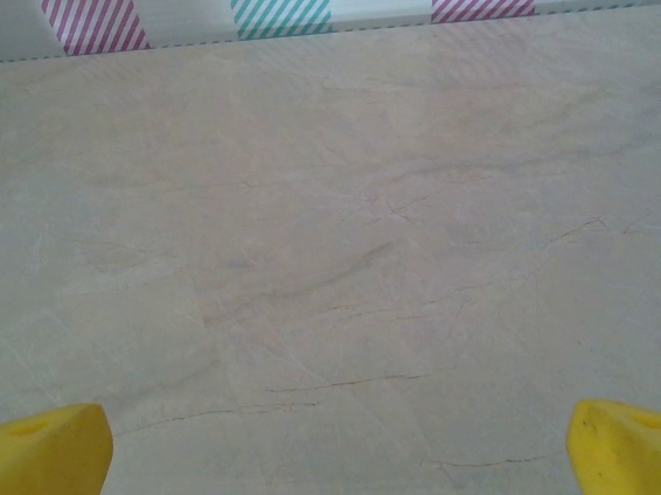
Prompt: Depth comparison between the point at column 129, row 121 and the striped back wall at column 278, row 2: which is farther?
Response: The striped back wall at column 278, row 2

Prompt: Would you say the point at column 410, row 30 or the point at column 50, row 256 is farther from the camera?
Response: The point at column 410, row 30

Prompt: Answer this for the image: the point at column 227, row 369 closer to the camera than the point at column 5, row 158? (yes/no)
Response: Yes

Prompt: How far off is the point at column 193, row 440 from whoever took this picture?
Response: 17.0 cm

